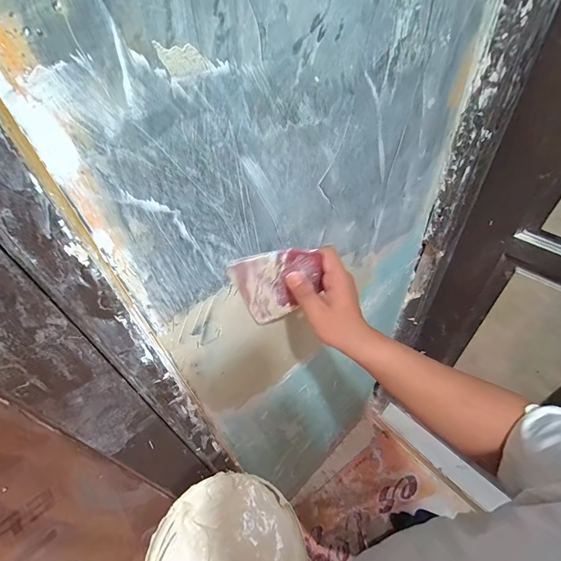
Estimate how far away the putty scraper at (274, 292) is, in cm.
37.4
